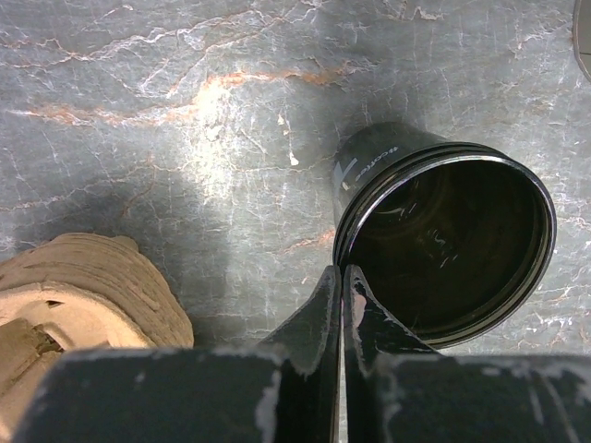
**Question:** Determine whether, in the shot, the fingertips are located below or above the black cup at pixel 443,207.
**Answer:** In the shot, the fingertips are below the black cup at pixel 443,207.

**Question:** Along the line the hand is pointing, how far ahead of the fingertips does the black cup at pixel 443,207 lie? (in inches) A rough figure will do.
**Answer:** I'd say 2 inches.

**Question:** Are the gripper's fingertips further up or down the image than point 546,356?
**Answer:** In the image, the gripper's fingertips appear further up.

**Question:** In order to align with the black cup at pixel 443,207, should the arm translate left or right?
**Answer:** Easy: right.

